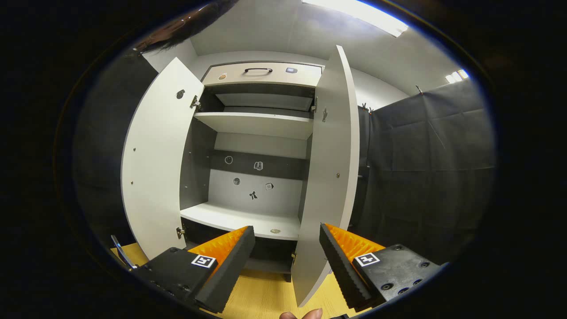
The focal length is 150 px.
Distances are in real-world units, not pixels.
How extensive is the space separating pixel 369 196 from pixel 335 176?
101.6 cm

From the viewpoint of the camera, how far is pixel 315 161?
1.223ft

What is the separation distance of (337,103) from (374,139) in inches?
42.28

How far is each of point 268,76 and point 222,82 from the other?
18.1cm

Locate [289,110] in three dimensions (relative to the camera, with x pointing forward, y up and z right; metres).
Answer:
(0.718, 0.324, 0.027)

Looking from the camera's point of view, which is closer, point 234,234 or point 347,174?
point 234,234

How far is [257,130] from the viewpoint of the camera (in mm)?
638

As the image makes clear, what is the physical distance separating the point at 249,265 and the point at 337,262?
0.540 meters

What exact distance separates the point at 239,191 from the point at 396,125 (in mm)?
1215

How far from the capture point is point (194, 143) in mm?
499

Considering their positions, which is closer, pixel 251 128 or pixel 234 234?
pixel 234 234

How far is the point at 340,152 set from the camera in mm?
210

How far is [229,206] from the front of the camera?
2.218 feet

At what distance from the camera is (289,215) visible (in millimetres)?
676

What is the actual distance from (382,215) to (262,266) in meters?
0.900

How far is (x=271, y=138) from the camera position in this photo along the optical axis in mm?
721

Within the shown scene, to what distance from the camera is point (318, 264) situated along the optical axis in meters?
0.190

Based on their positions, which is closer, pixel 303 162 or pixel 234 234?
pixel 234 234

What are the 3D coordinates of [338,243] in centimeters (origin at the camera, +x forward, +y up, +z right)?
(9.6, -7.7, 4.6)

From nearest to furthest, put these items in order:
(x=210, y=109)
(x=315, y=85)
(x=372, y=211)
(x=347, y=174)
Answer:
1. (x=347, y=174)
2. (x=315, y=85)
3. (x=210, y=109)
4. (x=372, y=211)

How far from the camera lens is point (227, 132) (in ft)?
2.325

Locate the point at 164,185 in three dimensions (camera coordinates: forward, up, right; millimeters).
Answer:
(324, -82, -380)

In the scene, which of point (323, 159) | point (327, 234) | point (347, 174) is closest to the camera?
point (327, 234)
